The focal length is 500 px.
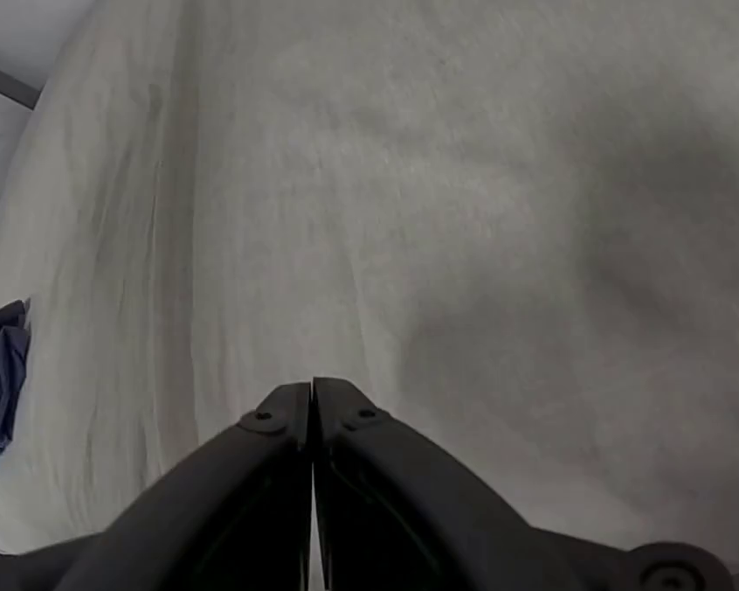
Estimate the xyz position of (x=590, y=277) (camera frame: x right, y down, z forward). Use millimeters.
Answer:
(63, -3, 136)

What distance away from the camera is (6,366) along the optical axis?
0.436 metres

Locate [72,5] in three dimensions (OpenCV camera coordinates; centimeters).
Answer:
(-82.8, -76.6, 104.0)

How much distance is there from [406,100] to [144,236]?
21.8 cm

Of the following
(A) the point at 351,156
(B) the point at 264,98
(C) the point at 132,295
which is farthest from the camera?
(C) the point at 132,295

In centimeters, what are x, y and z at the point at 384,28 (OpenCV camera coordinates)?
(0.9, -12.6, 21.3)

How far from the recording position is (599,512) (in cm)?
12.1

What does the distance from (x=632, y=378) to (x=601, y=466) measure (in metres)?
0.025

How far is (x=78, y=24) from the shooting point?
108.3 cm

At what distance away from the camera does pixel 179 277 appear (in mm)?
276

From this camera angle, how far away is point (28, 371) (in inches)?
17.28

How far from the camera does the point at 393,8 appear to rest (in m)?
0.212

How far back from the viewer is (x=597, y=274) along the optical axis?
13.5cm

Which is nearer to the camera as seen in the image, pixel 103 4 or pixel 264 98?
pixel 264 98

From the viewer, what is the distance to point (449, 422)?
0.155m

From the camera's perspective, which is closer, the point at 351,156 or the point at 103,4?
the point at 351,156

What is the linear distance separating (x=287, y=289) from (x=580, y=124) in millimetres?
135

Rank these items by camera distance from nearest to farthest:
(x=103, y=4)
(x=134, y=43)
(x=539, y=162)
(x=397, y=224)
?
(x=539, y=162)
(x=397, y=224)
(x=134, y=43)
(x=103, y=4)

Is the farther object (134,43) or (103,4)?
(103,4)

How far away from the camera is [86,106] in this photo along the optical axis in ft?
1.882

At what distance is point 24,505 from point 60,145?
19.59 inches

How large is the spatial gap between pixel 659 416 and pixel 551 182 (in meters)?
0.077
